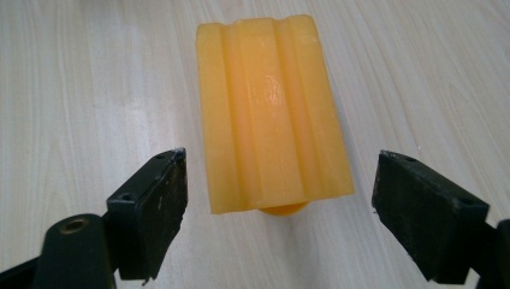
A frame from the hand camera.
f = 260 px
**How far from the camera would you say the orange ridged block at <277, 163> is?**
129 mm

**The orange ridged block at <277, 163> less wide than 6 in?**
yes

